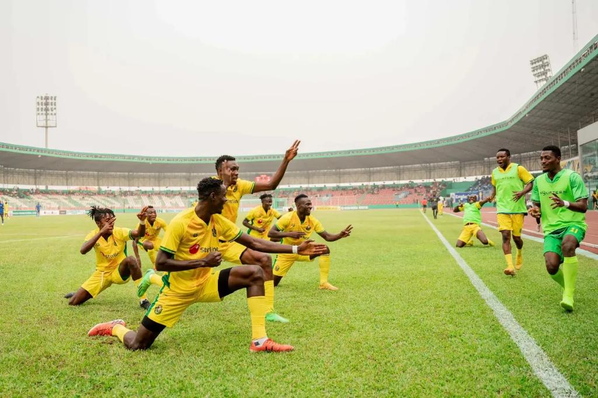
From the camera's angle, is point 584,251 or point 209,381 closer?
point 209,381

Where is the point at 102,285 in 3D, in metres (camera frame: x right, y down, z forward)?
(-3.02, 1.32, 5.71)

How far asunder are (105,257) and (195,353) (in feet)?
10.2

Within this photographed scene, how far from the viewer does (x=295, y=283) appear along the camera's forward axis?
6.85 metres

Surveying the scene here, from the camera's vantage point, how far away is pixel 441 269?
772 cm

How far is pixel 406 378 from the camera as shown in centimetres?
288

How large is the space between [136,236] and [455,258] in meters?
7.23

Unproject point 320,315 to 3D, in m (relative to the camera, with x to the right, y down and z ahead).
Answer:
(0.27, 1.47, 4.69)

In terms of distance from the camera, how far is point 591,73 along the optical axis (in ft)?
90.3

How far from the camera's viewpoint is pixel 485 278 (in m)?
6.66

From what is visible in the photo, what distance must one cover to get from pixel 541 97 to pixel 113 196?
70.4 m

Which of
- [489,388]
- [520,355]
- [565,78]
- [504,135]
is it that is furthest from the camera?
[504,135]

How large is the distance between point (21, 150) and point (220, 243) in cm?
6641

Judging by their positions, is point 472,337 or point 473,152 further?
point 473,152

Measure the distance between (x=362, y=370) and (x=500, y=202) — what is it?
5.81 metres

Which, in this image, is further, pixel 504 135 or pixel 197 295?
pixel 504 135

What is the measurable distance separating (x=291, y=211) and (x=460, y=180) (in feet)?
230

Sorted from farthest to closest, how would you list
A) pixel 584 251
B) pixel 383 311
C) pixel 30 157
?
pixel 30 157 > pixel 584 251 > pixel 383 311

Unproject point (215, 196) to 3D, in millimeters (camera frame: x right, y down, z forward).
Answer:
(-860, -21, 3838)

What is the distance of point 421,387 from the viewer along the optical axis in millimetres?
2734

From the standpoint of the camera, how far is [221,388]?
9.32ft

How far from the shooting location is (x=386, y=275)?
7180mm

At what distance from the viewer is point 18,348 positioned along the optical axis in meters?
3.76
